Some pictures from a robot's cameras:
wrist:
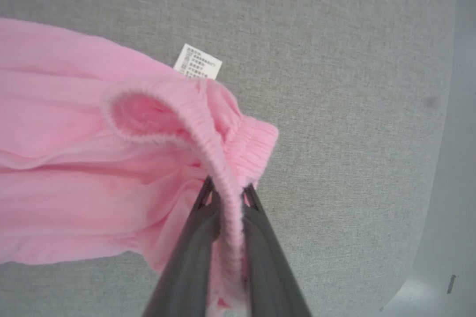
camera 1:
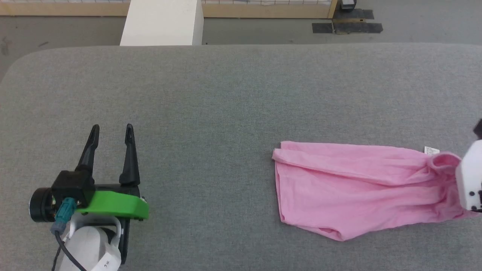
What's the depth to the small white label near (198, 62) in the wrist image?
About 0.140 m
